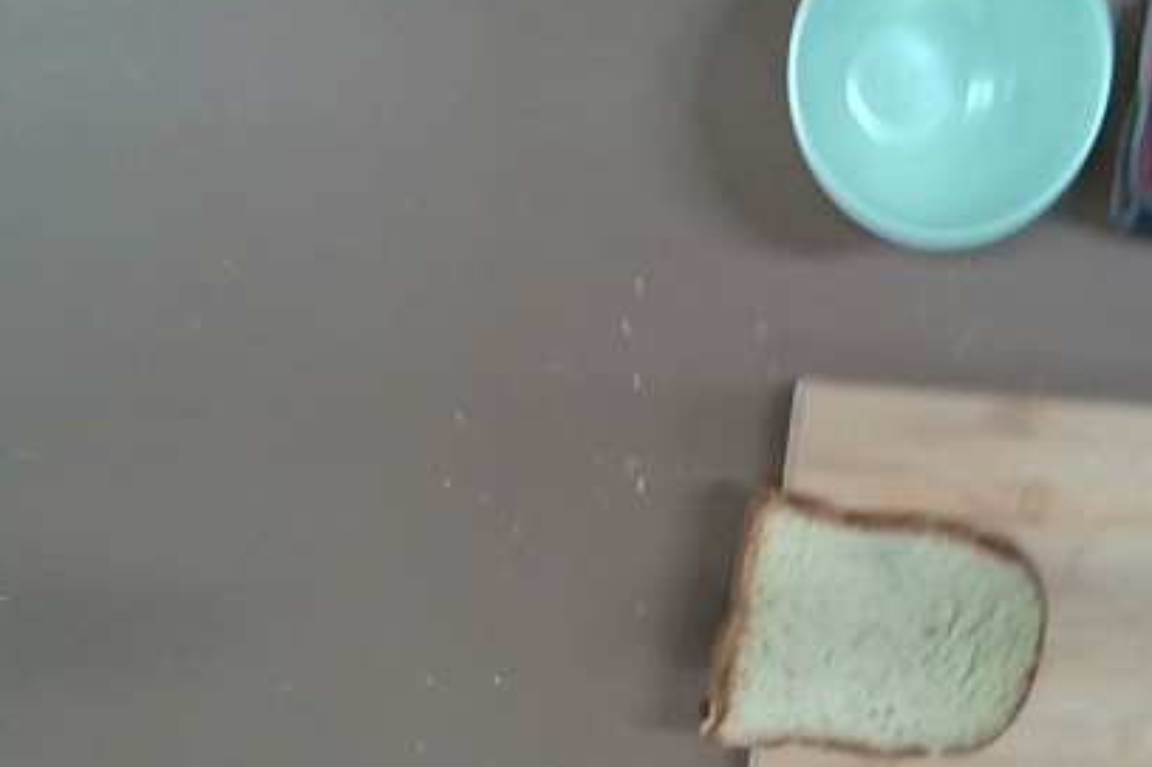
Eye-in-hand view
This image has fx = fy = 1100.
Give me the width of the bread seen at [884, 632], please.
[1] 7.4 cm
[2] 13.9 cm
[2]

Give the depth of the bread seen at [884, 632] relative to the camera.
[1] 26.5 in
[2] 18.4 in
[2]

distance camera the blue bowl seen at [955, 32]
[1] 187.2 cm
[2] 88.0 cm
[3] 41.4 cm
[3]

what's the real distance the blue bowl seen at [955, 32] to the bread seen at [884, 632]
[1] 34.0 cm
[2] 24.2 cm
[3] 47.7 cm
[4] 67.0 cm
[2]

